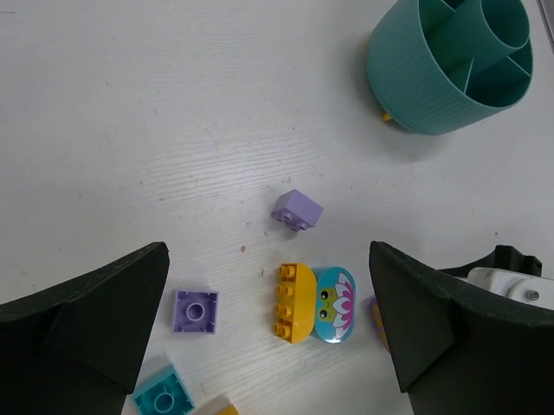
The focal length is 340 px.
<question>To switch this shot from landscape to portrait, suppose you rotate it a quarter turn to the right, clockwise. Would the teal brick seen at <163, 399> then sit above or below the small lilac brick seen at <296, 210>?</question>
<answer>above</answer>
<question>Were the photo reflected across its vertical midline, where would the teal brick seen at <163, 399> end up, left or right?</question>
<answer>right</answer>
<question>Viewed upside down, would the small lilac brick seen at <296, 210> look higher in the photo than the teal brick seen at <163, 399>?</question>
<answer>no</answer>
